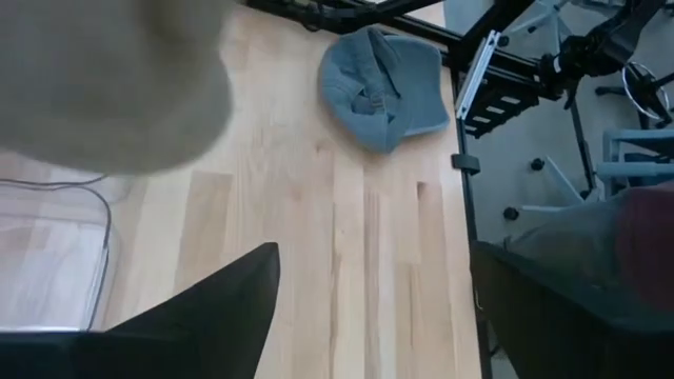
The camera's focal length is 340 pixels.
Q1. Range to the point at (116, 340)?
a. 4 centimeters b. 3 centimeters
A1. a

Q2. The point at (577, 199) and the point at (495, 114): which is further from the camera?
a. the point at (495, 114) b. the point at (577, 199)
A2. b

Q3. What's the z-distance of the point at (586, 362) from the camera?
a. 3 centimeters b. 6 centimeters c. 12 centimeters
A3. b

